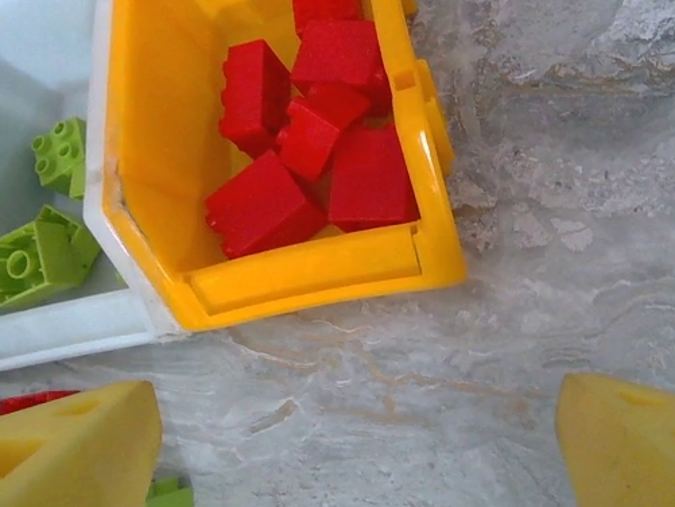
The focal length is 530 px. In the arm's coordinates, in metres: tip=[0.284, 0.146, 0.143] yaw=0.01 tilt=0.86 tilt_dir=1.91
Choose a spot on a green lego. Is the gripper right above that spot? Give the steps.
Green lego: pixel (58, 150)
Going straight down, the gripper lands at: (474, 401)
Error right in the picture ~ -0.208 m
Error up in the picture ~ 0.133 m
Picture right, in the arm's axes = (cos(yaw), sin(yaw)) = (cos(0.01), sin(0.01)) = (1.000, 0.010)
Picture up, in the arm's axes = (-sin(yaw), cos(yaw)) = (-0.010, 1.000)
Move = error right * picture right + error up * picture up = -0.208 * (1.000, 0.010) + 0.133 * (-0.010, 1.000) = (-0.209, 0.131) m
Goal = tip + move = (0.284, 0.146) + (-0.209, 0.131) = (0.075, 0.277) m
Distance to move = sqrt((-0.209)**2 + 0.131**2) = 0.247 m
Lined up (within 0.02 m)? 0.247 >= 0.02, so no
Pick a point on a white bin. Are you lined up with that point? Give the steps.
White bin: pixel (10, 61)
Going straight down, the gripper lands at: (474, 401)
Error right in the picture ~ -0.233 m
Error up in the picture ~ 0.185 m
Picture right, in the arm's axes = (cos(yaw), sin(yaw)) = (cos(0.01), sin(0.01)) = (1.000, 0.010)
Picture up, in the arm's axes = (-sin(yaw), cos(yaw)) = (-0.010, 1.000)
Move = error right * picture right + error up * picture up = -0.233 * (1.000, 0.010) + 0.185 * (-0.010, 1.000) = (-0.235, 0.183) m
Goal = tip + move = (0.284, 0.146) + (-0.235, 0.183) = (0.049, 0.329) m
Distance to move = sqrt((-0.235)**2 + 0.183**2) = 0.298 m
Lined up (within 0.02 m)? 0.298 >= 0.02, so no
